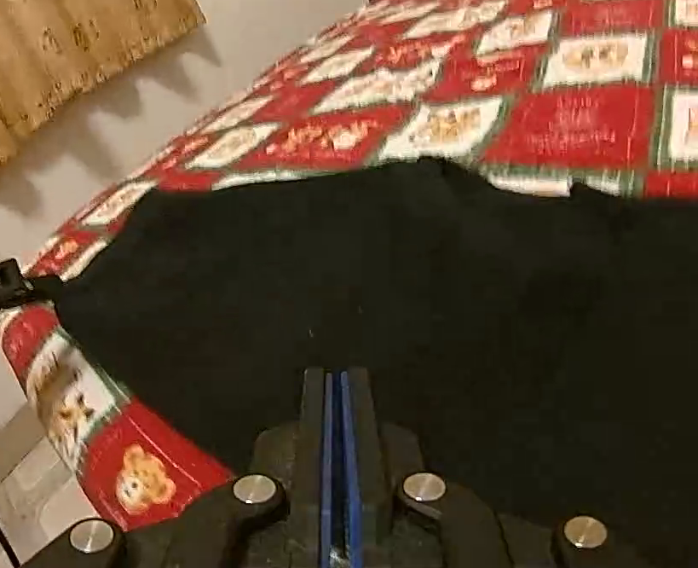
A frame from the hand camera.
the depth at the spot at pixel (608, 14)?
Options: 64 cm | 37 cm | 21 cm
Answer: 37 cm
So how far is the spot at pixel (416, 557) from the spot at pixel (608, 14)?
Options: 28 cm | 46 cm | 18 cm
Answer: 46 cm
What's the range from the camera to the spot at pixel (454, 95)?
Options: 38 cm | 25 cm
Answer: 38 cm
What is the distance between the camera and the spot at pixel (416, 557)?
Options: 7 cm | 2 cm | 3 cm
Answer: 7 cm
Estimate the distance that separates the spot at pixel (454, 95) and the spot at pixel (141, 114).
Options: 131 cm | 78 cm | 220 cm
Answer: 131 cm
